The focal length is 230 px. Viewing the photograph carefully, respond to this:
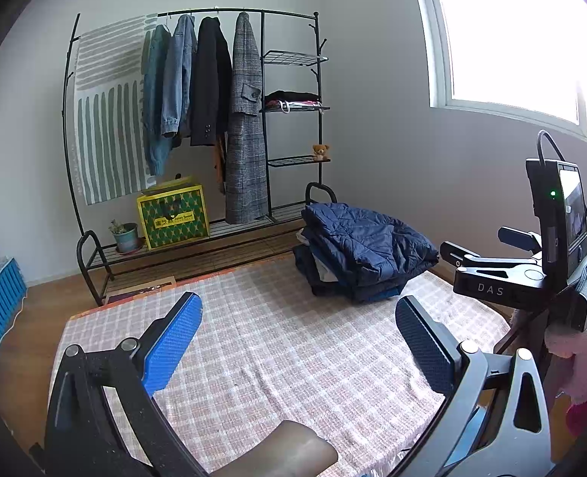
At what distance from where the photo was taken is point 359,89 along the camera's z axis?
52.59 inches

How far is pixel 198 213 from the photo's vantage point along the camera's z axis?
106.6 cm

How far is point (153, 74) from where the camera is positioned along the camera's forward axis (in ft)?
2.053

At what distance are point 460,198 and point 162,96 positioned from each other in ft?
4.641

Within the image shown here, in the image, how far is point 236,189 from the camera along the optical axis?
0.997 m

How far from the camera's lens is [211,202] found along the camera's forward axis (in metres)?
1.425

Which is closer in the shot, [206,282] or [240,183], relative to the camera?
[206,282]

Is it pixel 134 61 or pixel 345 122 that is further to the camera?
pixel 345 122

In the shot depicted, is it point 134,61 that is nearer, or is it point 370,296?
point 370,296

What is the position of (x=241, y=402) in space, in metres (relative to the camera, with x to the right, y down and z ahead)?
(-0.097, 0.304, 0.346)

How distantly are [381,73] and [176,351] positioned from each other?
162.1 cm

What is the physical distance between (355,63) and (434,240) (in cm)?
130.8

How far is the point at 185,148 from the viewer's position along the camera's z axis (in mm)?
1221

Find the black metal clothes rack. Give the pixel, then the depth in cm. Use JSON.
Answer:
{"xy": [320, 127], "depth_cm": 130.2}

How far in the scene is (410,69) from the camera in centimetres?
94.6

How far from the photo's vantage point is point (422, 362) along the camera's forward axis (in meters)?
0.080

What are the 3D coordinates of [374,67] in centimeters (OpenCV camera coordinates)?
(52.6, -110.9, 115.2)

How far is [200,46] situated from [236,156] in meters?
0.537

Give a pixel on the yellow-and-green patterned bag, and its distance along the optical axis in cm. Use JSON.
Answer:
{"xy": [175, 217], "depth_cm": 102.2}
